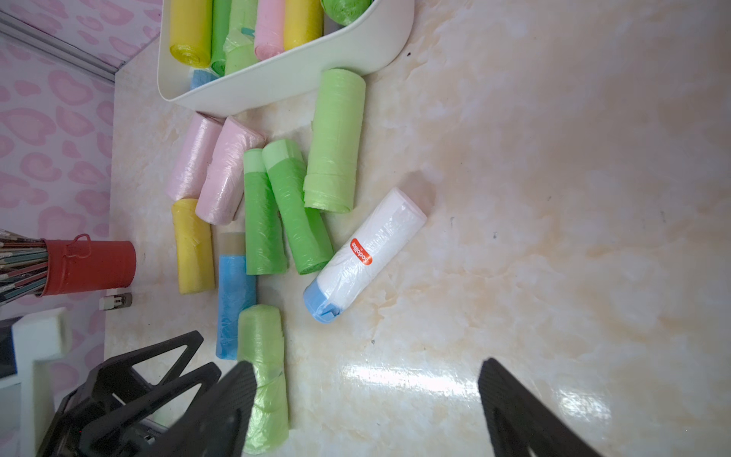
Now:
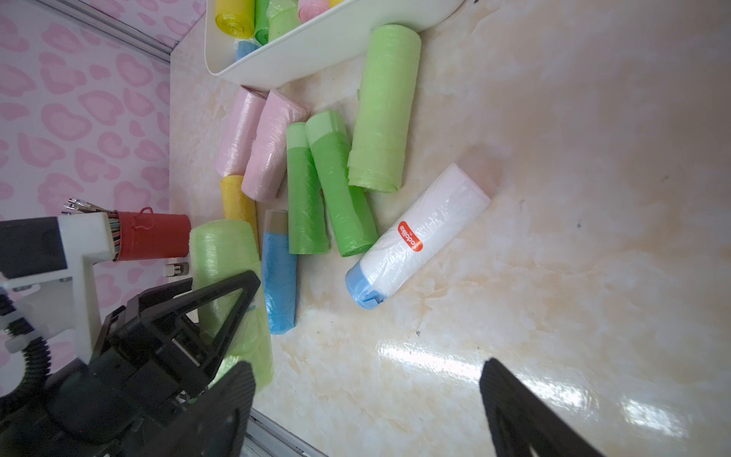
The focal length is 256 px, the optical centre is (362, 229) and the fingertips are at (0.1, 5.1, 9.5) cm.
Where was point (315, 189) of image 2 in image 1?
[272, 211]
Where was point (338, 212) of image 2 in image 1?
[295, 232]
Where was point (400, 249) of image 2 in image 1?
[352, 264]
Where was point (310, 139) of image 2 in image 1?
[267, 165]
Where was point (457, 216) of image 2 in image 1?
[399, 232]
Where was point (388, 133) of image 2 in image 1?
[339, 161]
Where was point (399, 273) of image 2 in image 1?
[352, 286]
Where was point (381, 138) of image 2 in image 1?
[333, 164]
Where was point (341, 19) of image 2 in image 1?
[295, 61]
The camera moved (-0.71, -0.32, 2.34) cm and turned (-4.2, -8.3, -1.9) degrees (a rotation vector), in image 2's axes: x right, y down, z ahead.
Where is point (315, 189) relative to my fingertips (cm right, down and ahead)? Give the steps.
Match in image 1: (272, 211)
Lens distortion: small
Without the rotation = (272, 211) rotated by (4.2, 8.3, 1.9) degrees = (312, 191)
Shift in x = 312 - 315 = -3 px, too small to triangulate
Depth by eye ≈ 30.8 cm
Right of the camera ≈ -5.7 cm
Down from the camera ≈ -4.5 cm
Offset = (right, down, depth) - fingertips = (-5.7, -4.5, 30.8) - (0.1, 5.1, 9.5) = (-5.8, -9.6, 21.3) cm
Between the fingers? no
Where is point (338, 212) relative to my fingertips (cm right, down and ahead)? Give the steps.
Match in image 1: (295, 232)
Lens distortion: small
Without the rotation = (295, 232) rotated by (4.2, 8.3, 1.9) degrees = (334, 212)
Shift in x = 334 - 338 = -4 px, too small to triangulate
Depth by eye ≈ 26.2 cm
Right of the camera ≈ -2.4 cm
Down from the camera ≈ -1.6 cm
Offset = (right, down, depth) - fingertips = (-2.4, -1.6, 26.2) - (0.1, 5.1, 9.5) = (-2.5, -6.7, 16.7) cm
Between the fingers? no
